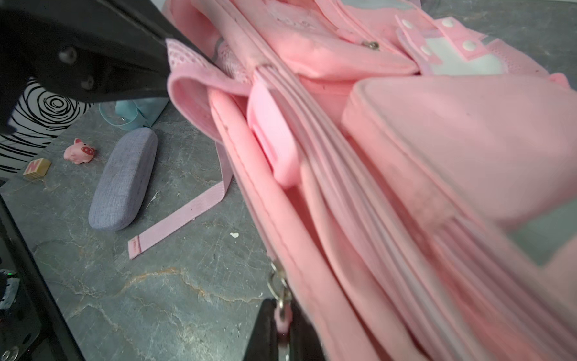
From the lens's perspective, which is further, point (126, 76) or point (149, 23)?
point (126, 76)

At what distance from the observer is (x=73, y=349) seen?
23.2cm

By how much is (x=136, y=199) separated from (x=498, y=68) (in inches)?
16.69

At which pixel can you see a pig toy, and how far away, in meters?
(79,150), 0.356 meters

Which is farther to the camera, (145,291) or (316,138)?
(145,291)

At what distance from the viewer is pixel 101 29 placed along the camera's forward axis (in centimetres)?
8.1

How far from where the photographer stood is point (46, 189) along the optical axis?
0.367m

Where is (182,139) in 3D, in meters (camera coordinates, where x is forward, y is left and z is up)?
(0.355, 0.176, 0.063)

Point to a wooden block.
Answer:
(37, 169)

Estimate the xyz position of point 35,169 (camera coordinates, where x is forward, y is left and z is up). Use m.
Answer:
(0.377, 0.457, 0.018)

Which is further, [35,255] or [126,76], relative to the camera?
[35,255]

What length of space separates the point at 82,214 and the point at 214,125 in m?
0.367

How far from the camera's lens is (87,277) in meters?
0.270

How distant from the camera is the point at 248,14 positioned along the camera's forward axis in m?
0.124

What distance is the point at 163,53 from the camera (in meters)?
0.096

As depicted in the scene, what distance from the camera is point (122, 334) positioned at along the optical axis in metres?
0.230

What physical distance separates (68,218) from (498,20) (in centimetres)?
71.6

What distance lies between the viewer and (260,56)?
10.0 cm

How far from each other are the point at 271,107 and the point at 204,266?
223mm
